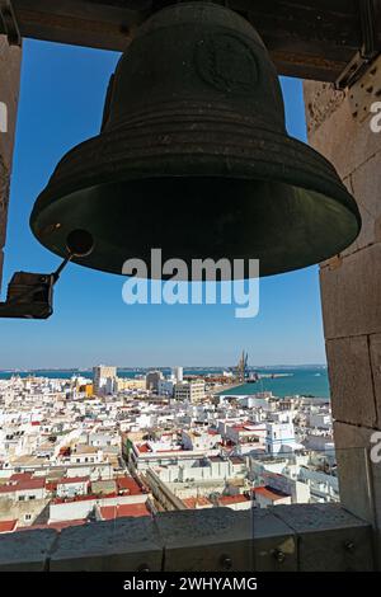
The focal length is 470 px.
**Please tell me the depth of the stone block at (109, 546) as seen from the camera. Round it.**
about 2.0 meters

